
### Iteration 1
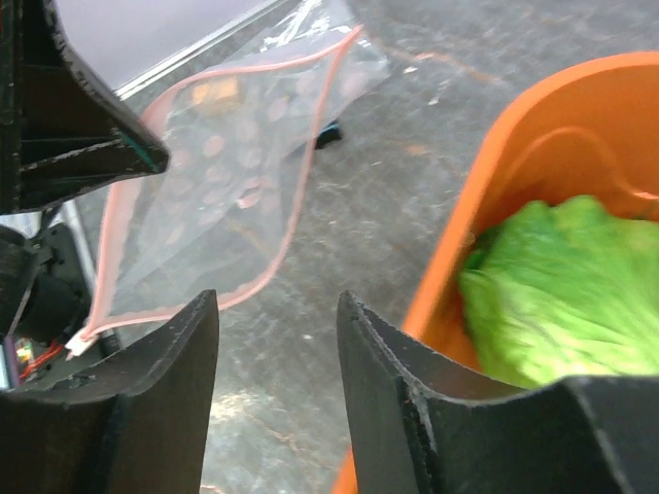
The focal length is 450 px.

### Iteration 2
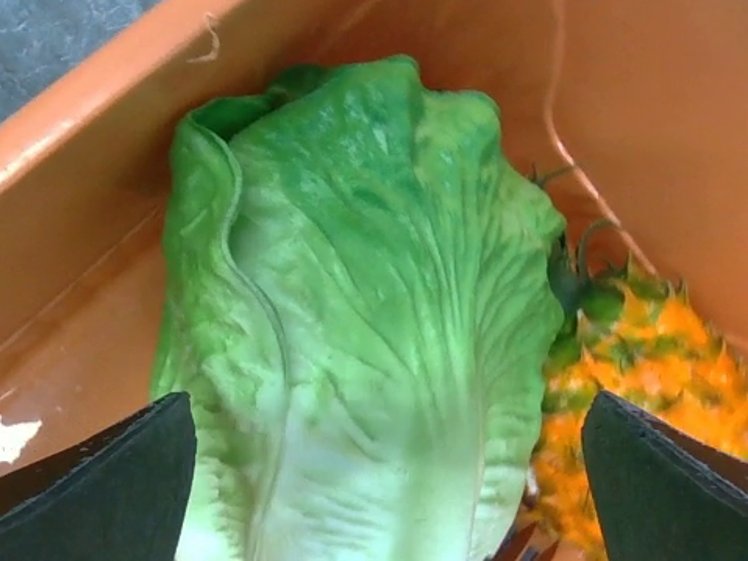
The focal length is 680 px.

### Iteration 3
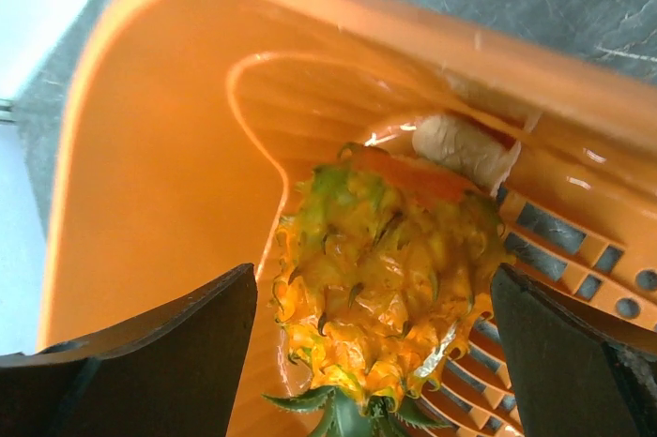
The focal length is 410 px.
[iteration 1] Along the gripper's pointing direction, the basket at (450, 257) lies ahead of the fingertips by 4 centimetres.
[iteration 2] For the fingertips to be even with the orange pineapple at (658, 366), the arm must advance 5 centimetres.
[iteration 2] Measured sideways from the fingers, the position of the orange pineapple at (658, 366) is 9 centimetres right.
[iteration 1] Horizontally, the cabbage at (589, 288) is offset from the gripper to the right.
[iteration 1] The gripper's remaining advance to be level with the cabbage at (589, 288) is 4 centimetres.
